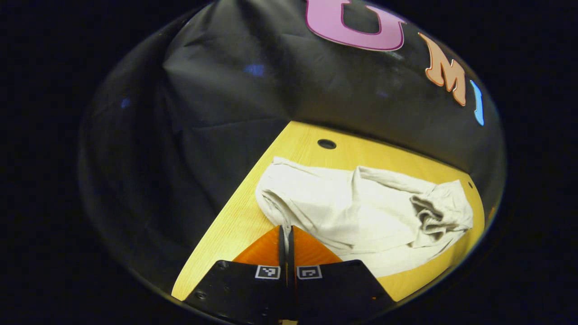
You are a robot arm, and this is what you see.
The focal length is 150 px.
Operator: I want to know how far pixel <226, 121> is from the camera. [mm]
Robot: 450
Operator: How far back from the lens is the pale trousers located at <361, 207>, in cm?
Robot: 21.4
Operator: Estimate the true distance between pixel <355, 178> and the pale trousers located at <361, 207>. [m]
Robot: 0.069
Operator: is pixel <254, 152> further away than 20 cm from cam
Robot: yes
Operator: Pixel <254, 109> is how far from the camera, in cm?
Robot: 45.3
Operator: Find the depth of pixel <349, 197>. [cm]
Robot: 23.3
